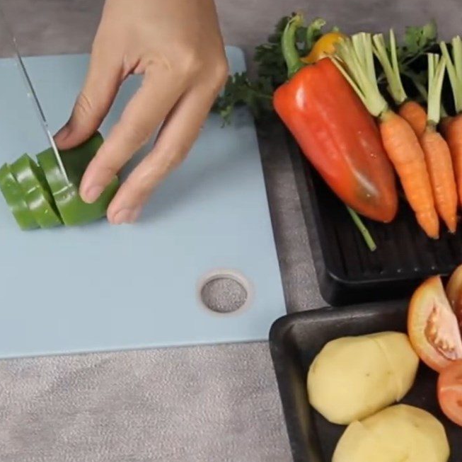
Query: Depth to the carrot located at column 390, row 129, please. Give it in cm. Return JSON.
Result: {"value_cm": 96.2}
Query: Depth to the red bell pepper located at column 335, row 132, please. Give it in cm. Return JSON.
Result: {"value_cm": 95.6}
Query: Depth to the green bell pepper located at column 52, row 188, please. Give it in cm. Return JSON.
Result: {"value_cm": 95.6}
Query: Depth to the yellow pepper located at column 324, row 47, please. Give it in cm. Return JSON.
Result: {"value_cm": 101.1}
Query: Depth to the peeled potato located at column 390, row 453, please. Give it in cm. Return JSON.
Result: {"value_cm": 82.1}
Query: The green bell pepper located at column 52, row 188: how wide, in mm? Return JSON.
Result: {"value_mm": 55}
